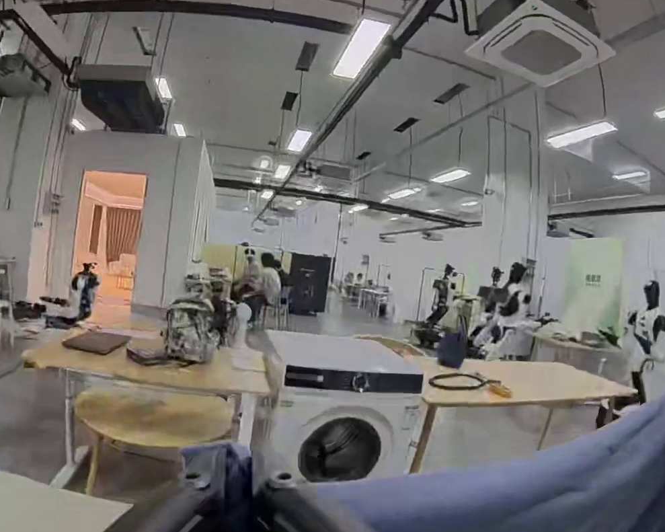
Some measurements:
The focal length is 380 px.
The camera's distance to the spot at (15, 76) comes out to 355cm.
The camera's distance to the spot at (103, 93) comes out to 427cm.
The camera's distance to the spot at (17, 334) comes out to 320cm.
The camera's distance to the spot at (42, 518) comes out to 54cm.
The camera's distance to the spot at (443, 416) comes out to 352cm.
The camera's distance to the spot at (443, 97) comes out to 791cm.
